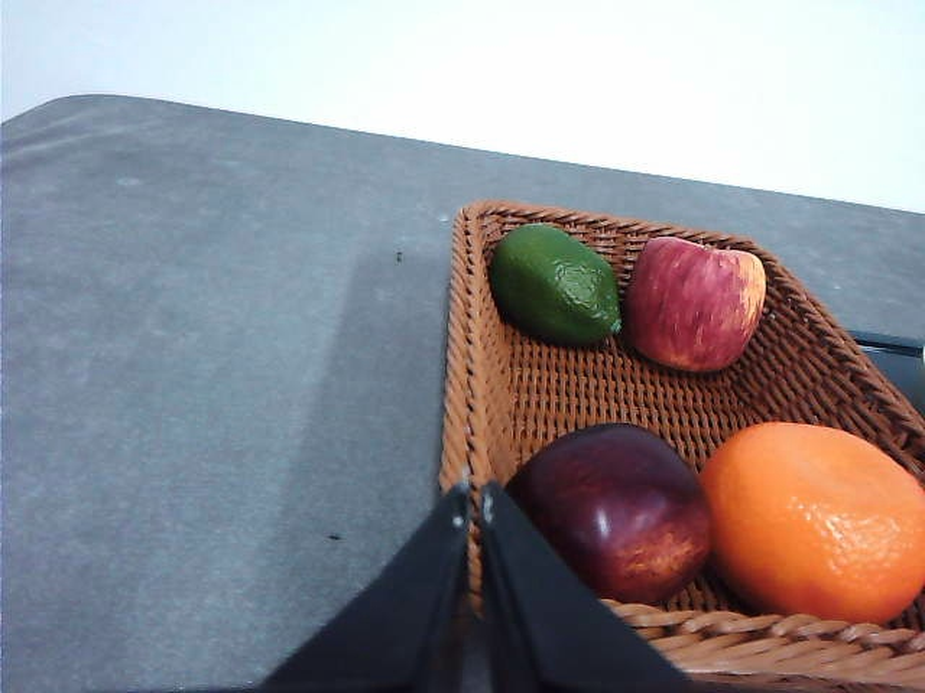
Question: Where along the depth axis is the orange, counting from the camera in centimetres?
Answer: 20.8

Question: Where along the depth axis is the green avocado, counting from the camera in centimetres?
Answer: 34.7

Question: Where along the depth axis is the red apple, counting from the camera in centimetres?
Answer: 33.2

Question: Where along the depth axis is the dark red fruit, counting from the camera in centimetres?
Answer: 19.8

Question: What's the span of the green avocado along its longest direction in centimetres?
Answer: 8.3

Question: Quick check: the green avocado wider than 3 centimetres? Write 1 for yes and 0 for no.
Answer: 1

